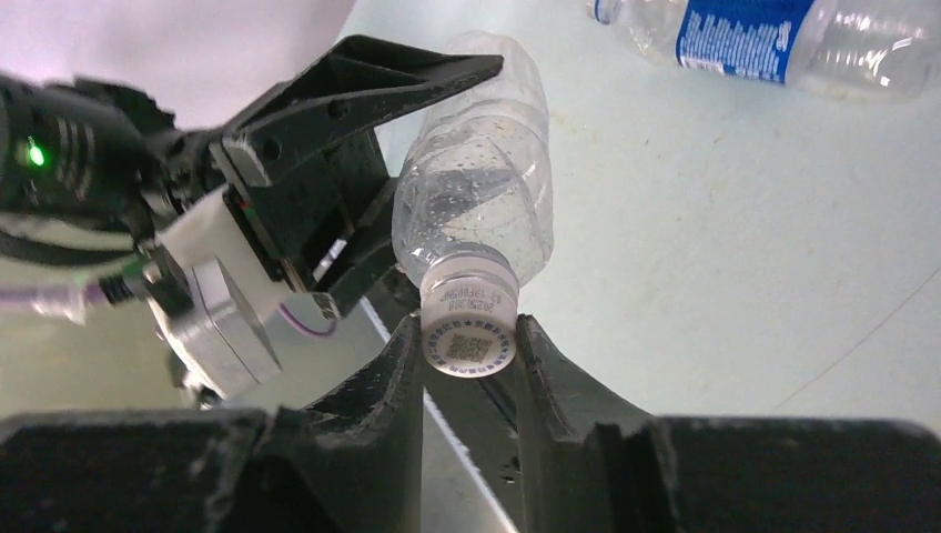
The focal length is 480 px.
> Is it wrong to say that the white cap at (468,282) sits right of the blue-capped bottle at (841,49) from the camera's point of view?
yes
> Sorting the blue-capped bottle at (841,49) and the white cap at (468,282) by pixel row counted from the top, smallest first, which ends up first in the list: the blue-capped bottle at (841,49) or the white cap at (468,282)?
the blue-capped bottle
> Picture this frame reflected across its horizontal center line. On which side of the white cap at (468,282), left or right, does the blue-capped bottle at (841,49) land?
right
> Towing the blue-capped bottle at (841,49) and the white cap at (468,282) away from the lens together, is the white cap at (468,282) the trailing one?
yes
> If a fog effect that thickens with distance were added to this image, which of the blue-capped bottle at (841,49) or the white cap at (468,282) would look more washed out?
the blue-capped bottle
